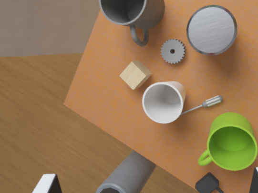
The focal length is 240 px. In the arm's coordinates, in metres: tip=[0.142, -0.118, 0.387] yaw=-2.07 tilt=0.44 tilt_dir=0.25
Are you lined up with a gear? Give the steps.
Gear: pixel (168, 52)
Spot straight below the gripper: (209, 84)
Error right in the picture ≈ -0.077 m
Error up in the picture ≈ 0.065 m
Picture right, in the arm's axes = (cos(yaw), sin(yaw)) = (cos(-2.07), sin(-2.07)) = (-0.479, -0.878)
Picture up, in the arm's axes = (-sin(yaw), cos(yaw)) = (0.878, -0.479)
Move = error right × picture right + error up × picture up = -0.077 × (-0.479, -0.878) + 0.065 × (0.878, -0.479) = (0.094, 0.036) m
Goal = tip + move = (0.142, -0.118) + (0.094, 0.036) = (0.236, -0.082) m
Length of the move = √(0.094² + 0.036²) = 0.101 m
Lined up (within 0.02 m)? 0.101 ≥ 0.02, so no
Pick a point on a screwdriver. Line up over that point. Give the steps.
Screwdriver: pixel (207, 103)
Spot straight below the gripper: (209, 84)
Error right in the picture ≈ -0.003 m
Error up in the picture ≈ -0.035 m
Picture right, in the arm's axes = (cos(yaw), sin(yaw)) = (cos(-2.07), sin(-2.07)) = (-0.479, -0.878)
Picture up, in the arm's axes = (-sin(yaw), cos(yaw)) = (0.878, -0.479)
Move = error right × picture right + error up × picture up = -0.003 × (-0.479, -0.878) + (-0.035) × (0.878, -0.479) = (-0.029, 0.019) m
Goal = tip + move = (0.142, -0.118) + (-0.029, 0.019) = (0.113, -0.099) m
Length of the move = √((-0.029)² + 0.019²) = 0.035 m
Lined up to begin with (within 0.02 m)? 0.035 ≥ 0.02, so no
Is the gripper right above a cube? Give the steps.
Cube: pixel (135, 74)
Spot straight below the gripper: (209, 84)
Error right in the picture ≈ -0.140 m
Error up in the picture ≈ 0.023 m
Picture right, in the arm's axes = (cos(yaw), sin(yaw)) = (cos(-2.07), sin(-2.07)) = (-0.479, -0.878)
Picture up, in the arm's axes = (-sin(yaw), cos(yaw)) = (0.878, -0.479)
Move = error right × picture right + error up × picture up = -0.140 × (-0.479, -0.878) + 0.023 × (0.878, -0.479) = (0.087, 0.112) m
Goal = tip + move = (0.142, -0.118) + (0.087, 0.112) = (0.229, -0.006) m
Length of the move = √(0.087² + 0.112²) = 0.142 m
Lined up (within 0.02 m)? 0.142 ≥ 0.02, so no
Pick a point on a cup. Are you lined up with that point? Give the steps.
Cup: pixel (164, 101)
Spot straight below the gripper: (209, 84)
Error right in the picture ≈ -0.090 m
Error up in the picture ≈ -0.037 m
Picture right, in the arm's axes = (cos(yaw), sin(yaw)) = (cos(-2.07), sin(-2.07)) = (-0.479, -0.878)
Picture up, in the arm's axes = (-sin(yaw), cos(yaw)) = (0.878, -0.479)
Move = error right × picture right + error up × picture up = -0.090 × (-0.479, -0.878) + (-0.037) × (0.878, -0.479) = (0.011, 0.097) m
Goal = tip + move = (0.142, -0.118) + (0.011, 0.097) = (0.153, -0.021) m
Length of the move = √(0.011² + 0.097²) = 0.098 m
Lined up (within 0.02 m)? 0.098 ≥ 0.02, so no
